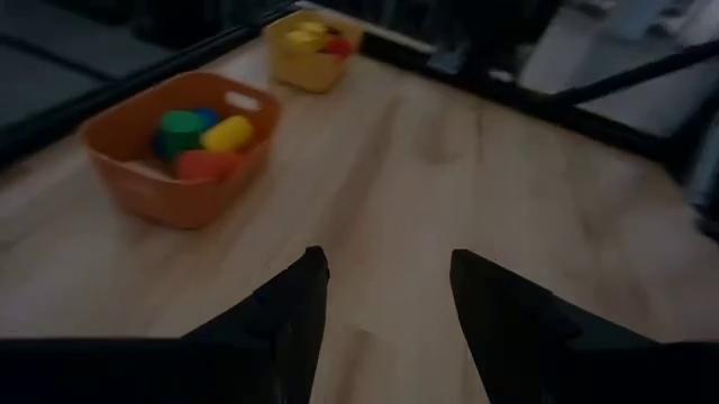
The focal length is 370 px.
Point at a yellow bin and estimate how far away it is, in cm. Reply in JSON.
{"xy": [306, 69], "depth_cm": 47.7}
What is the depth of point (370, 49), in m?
0.654
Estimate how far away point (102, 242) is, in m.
0.260
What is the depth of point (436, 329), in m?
0.277
